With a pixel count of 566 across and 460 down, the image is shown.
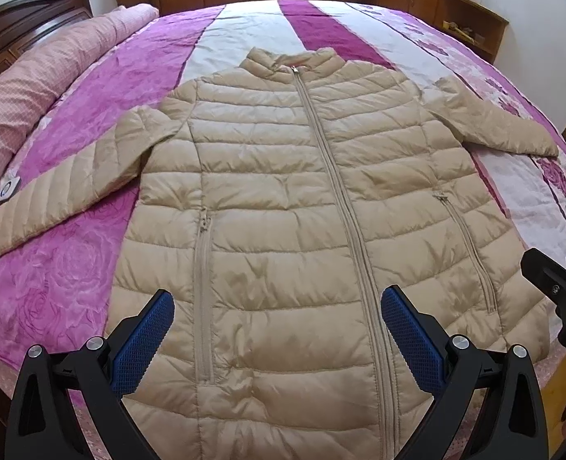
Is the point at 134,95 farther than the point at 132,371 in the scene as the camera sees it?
Yes

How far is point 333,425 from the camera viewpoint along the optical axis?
130 mm

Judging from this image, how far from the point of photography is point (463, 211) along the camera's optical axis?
226mm

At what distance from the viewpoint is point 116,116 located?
1.192 ft

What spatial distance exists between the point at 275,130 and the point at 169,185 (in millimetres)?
144

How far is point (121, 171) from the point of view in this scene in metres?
0.25

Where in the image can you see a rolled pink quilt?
(25, 94)

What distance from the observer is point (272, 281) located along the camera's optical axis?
18.8 centimetres

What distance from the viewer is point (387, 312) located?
0.336 ft

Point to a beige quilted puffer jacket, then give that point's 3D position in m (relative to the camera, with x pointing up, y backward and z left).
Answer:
(281,222), at (0.007, -0.219, 0.002)

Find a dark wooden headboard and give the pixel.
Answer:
[13, 32]

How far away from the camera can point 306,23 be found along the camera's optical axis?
62.1cm

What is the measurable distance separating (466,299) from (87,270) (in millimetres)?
372

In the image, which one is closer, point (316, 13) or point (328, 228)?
point (328, 228)

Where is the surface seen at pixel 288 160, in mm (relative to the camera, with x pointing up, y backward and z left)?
(73, -261, -6)

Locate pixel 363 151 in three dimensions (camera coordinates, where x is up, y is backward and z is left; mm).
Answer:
(89, -266, -92)

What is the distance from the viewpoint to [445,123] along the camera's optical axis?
289mm

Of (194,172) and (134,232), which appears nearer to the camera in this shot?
(134,232)

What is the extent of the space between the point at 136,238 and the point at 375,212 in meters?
0.23

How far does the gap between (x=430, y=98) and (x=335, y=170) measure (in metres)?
0.24
